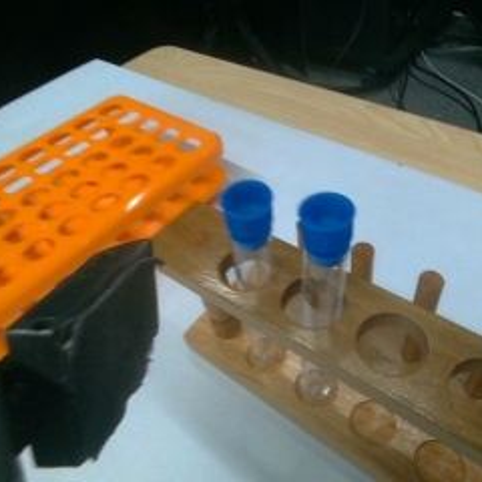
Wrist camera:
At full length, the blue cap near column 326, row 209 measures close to 2.2 centimeters.
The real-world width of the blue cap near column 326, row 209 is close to 1.4 centimeters.
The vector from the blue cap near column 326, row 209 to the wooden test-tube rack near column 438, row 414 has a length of 6.6 centimeters.
